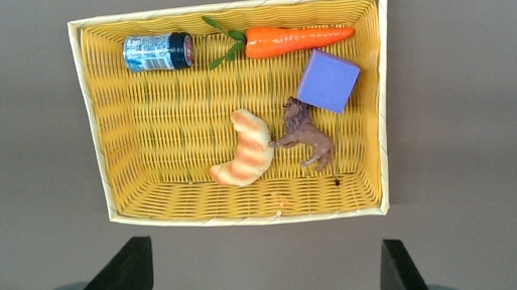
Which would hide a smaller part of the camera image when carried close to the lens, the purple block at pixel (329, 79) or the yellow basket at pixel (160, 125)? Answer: the purple block
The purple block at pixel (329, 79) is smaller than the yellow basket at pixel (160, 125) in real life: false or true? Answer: true
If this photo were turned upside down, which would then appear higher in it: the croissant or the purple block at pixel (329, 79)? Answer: the croissant
